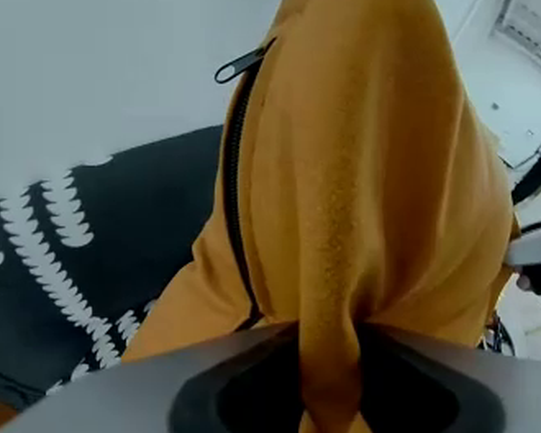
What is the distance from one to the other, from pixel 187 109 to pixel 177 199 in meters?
0.172

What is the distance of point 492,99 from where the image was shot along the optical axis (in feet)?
12.569

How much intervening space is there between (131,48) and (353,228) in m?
0.401

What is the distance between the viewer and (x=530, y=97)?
316.7 centimetres

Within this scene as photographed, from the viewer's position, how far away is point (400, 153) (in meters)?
0.085

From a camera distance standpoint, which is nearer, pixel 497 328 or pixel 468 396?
pixel 468 396

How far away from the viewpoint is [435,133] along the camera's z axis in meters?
0.079

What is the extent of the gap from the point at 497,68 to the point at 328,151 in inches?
264.01

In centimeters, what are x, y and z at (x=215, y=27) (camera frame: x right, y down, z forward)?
(-10.7, -31.7, 36.2)

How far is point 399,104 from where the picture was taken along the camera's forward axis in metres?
0.080

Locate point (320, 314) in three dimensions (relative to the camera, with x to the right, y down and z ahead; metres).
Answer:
(0.016, 0.034, 0.081)

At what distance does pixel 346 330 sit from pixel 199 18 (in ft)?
1.504

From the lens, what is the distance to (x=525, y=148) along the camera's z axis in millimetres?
3738

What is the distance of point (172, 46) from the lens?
1.124 ft

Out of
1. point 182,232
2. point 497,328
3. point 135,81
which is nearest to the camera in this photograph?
point 135,81

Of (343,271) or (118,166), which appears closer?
(343,271)

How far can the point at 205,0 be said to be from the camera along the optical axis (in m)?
0.315

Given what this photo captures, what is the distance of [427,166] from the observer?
0.271 ft

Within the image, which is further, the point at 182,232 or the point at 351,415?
the point at 182,232

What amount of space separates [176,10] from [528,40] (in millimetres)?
6749

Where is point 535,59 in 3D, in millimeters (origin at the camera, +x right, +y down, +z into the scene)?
(5351, -3413, 2720)

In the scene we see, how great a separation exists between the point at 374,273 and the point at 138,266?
1.464 feet

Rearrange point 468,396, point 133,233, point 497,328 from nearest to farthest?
point 468,396, point 133,233, point 497,328
